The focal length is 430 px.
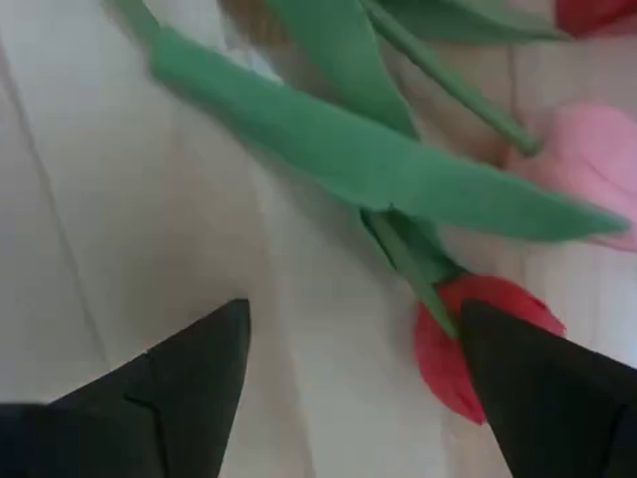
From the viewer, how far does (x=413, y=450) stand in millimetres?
138

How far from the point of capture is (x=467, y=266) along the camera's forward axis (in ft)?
0.426

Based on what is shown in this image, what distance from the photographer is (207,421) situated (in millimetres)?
77

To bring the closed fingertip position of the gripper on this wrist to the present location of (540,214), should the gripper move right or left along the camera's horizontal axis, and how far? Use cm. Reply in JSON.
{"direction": "right", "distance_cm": 3.8}

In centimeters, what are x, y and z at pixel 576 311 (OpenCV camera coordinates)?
(9.0, 2.5, 15.0)

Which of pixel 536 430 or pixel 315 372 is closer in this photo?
pixel 536 430

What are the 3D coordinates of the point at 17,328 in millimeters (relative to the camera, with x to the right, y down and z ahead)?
(-67, 20, 94)

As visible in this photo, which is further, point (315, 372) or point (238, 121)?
point (315, 372)

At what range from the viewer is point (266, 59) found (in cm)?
10.1

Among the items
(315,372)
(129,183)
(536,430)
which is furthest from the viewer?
(315,372)

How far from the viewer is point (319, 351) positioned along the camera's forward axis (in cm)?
12.0

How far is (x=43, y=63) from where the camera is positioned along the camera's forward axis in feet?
0.284

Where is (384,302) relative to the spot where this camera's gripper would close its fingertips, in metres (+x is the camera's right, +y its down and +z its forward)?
(0.010, -0.001, 0.015)

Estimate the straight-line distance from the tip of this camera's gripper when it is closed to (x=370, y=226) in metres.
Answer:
0.023

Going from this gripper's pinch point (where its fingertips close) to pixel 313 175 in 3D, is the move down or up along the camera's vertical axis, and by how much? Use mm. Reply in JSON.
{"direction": "up", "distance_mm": 33}

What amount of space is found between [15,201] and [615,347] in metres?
0.195

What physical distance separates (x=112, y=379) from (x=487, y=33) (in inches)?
4.66

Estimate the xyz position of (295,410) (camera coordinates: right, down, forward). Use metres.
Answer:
(-0.007, 0.048, 0.121)

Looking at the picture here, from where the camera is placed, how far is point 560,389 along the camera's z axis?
6.9cm

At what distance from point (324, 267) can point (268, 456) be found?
56 millimetres

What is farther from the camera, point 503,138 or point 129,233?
point 503,138

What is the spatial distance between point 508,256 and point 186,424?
0.354 ft

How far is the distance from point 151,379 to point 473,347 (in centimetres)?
6.9

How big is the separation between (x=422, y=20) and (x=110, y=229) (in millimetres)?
90

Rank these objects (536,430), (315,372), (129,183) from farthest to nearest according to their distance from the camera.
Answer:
(315,372) > (129,183) > (536,430)

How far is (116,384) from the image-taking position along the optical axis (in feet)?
0.207

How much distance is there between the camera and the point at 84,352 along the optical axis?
0.100 m
